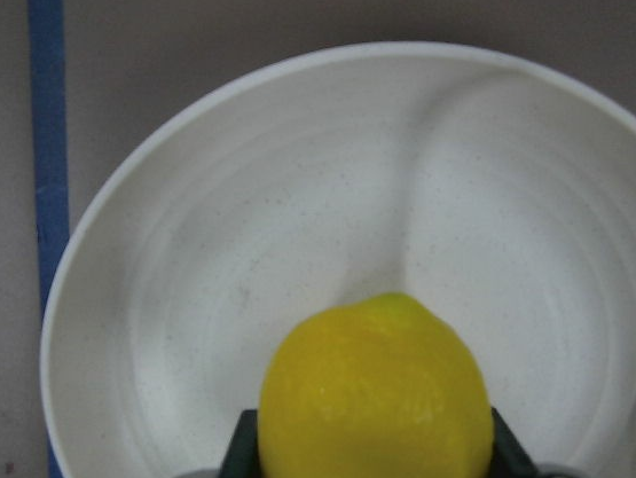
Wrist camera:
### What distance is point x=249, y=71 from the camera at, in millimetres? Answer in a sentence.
Seen from the camera, point x=249, y=71 lies at a depth of 152 millimeters.

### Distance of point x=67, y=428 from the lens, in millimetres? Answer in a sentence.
In this image, the depth of point x=67, y=428 is roughly 157 millimeters.

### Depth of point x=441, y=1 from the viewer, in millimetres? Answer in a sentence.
From the viewpoint of this photo, point x=441, y=1 is 145 millimeters away.

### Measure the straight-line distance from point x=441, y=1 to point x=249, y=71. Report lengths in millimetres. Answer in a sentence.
Taking depth into account, point x=441, y=1 and point x=249, y=71 are 56 millimeters apart.

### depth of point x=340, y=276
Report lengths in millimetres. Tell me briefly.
The camera's distance to point x=340, y=276 comes out to 165 millimeters.

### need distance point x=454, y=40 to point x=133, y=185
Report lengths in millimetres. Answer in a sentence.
A straight line from point x=454, y=40 to point x=133, y=185 would be 96 millimeters long.

